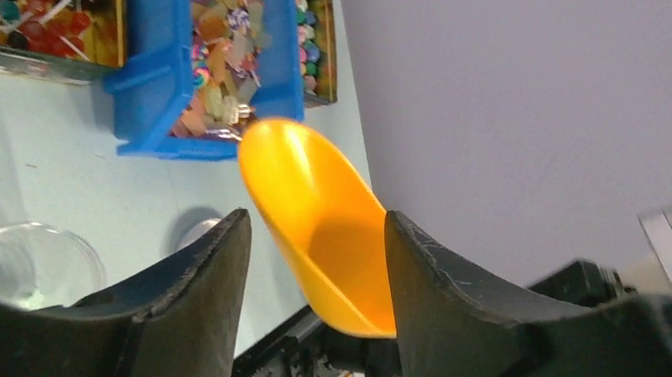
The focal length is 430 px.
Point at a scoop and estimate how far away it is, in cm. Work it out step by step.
Position in the image: (321, 210)
Endpoints: (272, 119), (390, 336)
Span in the image = √((390 − 272)² + (336 − 119)²) = 247 px
Physical span ≈ 10.4 cm
Depth = focal length × physical span / span in the image = 430 × 10.4 / 247 = 18.1 cm
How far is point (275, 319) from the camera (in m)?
0.54
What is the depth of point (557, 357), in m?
0.05
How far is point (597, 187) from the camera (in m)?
0.68
